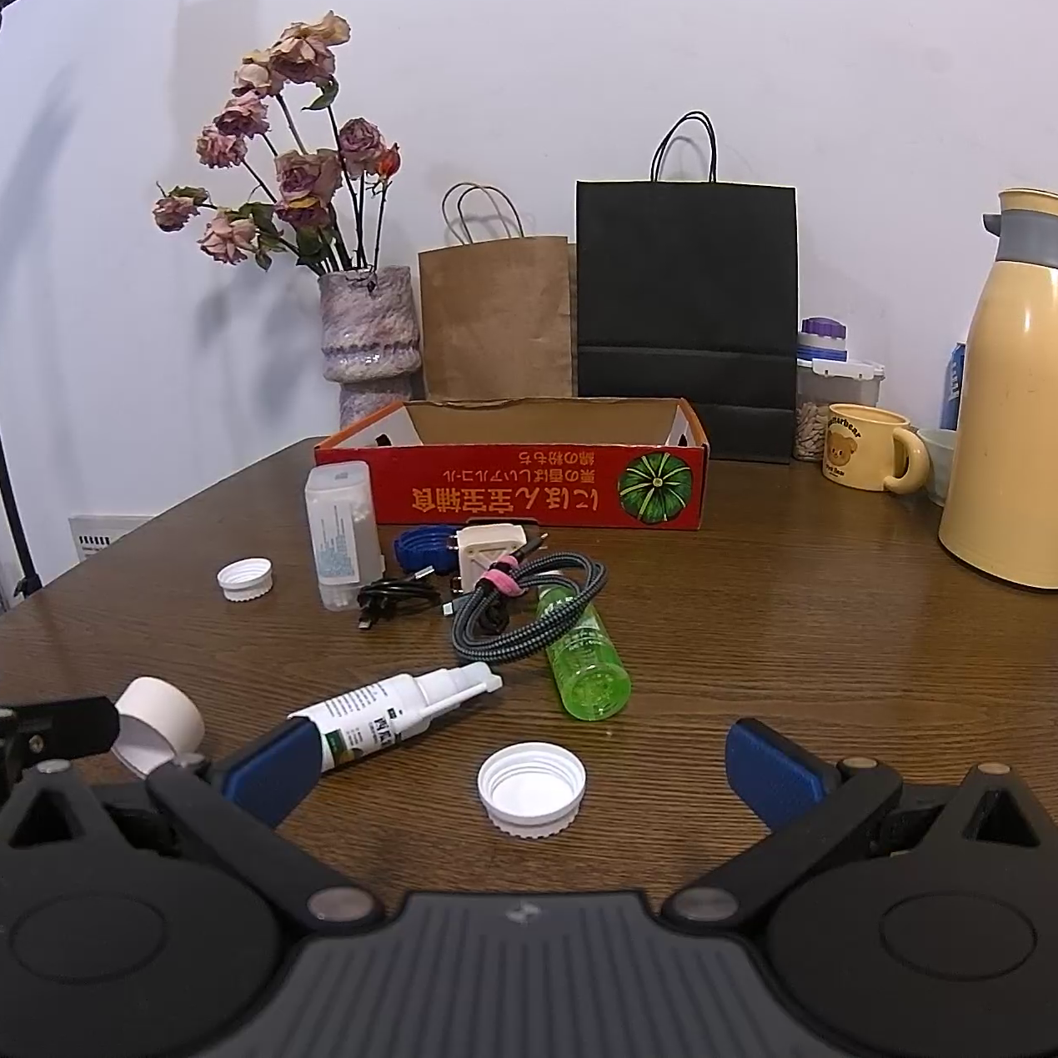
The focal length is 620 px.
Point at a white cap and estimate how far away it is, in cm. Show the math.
Pixel: (531, 784)
Endpoints: (478, 790), (584, 790)
Size in pixels = 584 - 478 = 106 px
Real size ≈ 4.0 cm
Distance = focal length × real size / size in pixels = 620 × 4.0 / 106 = 23.4 cm
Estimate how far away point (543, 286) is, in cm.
70.5
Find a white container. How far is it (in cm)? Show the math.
Pixel: (346, 548)
Endpoints: (312, 540), (376, 530)
Size in pixels = √((376 - 312)² + (540 - 530)²) = 65 px
Real size ≈ 4.1 cm
Distance = focal length × real size / size in pixels = 620 × 4.1 / 65 = 39.1 cm
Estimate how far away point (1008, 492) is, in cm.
36.1
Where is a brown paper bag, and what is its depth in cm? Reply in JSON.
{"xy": [498, 337], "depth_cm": 73.5}
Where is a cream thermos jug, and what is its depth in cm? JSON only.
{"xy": [1035, 397], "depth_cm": 32.1}
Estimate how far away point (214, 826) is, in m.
0.067
